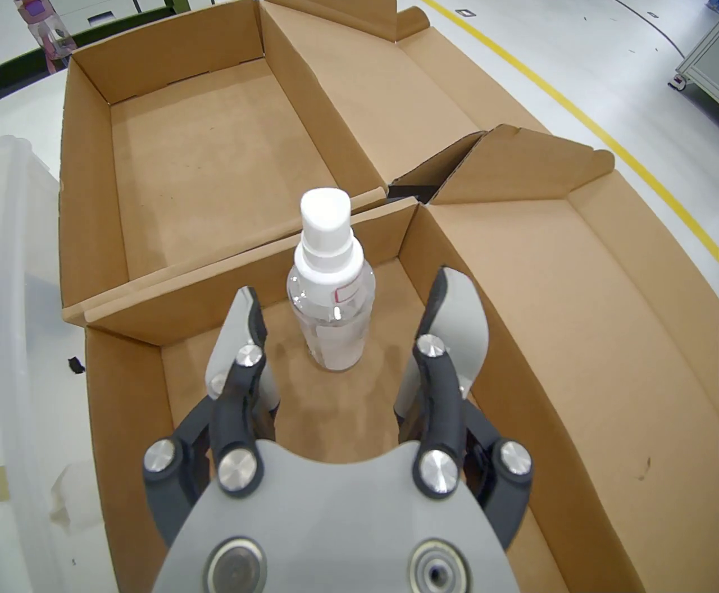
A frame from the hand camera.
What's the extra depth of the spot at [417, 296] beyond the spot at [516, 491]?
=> Around 16.0 centimeters deeper.
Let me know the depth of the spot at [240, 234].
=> Approximately 24.2 centimeters.
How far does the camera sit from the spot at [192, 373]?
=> 19.7 centimeters, roughly.
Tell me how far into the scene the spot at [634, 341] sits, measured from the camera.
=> I'd say 18.4 centimeters.
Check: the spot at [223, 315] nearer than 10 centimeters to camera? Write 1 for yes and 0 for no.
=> 0
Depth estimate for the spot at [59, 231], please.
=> Somewhere near 16.5 centimeters.
